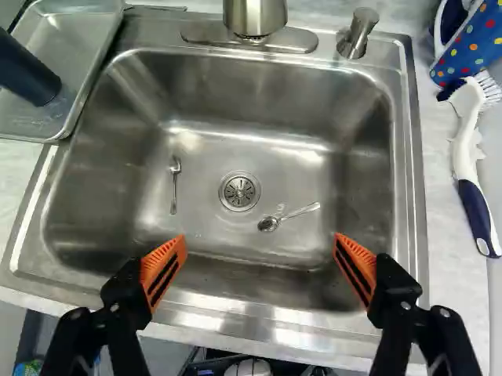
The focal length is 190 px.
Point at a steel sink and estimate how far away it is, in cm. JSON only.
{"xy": [227, 150], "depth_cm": 52.7}
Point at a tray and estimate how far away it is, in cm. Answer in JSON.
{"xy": [85, 46], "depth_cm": 35.7}
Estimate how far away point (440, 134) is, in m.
0.308
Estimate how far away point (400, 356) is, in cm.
8.0
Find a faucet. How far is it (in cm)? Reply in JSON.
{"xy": [255, 16], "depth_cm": 13.8}
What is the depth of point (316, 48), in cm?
34.7
